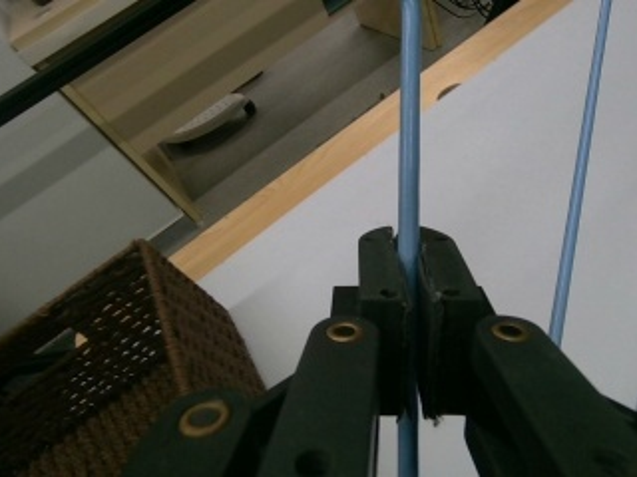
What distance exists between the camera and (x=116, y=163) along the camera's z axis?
1.333m

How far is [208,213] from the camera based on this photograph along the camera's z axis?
1.586 m

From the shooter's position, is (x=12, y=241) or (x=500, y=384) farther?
(x=12, y=241)

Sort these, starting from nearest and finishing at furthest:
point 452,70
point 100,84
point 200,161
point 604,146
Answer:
point 604,146
point 452,70
point 100,84
point 200,161

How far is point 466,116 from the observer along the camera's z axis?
45.9 centimetres

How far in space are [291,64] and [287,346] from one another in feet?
6.250

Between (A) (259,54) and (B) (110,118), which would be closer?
(B) (110,118)

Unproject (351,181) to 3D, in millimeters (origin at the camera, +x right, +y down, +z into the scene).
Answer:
(37, -62, 473)

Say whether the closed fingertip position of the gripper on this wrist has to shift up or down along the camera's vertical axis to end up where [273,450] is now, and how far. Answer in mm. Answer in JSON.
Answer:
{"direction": "down", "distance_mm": 17}

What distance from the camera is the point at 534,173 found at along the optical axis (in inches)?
14.74

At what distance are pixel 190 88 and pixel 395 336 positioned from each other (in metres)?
1.428

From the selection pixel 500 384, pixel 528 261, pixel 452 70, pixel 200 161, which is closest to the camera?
pixel 500 384

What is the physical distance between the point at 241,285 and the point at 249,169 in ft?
4.101

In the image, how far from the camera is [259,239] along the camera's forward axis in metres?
0.478

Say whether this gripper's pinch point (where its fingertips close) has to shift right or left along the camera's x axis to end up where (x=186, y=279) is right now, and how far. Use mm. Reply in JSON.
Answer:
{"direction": "left", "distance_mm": 132}

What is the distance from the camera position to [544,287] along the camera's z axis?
30.9cm

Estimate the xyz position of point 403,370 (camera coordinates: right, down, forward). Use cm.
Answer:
(1.6, 2.5, 8.1)

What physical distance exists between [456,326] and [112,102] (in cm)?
141.5

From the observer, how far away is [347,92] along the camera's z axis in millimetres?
1691

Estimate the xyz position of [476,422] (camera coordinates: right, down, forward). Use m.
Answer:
(0.028, 0.033, 0.075)

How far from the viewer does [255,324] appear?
0.407 m

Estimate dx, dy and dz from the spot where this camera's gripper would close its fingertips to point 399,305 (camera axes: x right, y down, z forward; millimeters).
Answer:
(-6, 5, -34)

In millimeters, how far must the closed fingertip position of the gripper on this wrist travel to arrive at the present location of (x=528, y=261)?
259

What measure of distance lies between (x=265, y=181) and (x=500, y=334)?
150.9cm

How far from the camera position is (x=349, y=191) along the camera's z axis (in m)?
0.464

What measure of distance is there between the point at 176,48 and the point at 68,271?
0.759 m

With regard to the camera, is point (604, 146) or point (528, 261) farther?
point (604, 146)
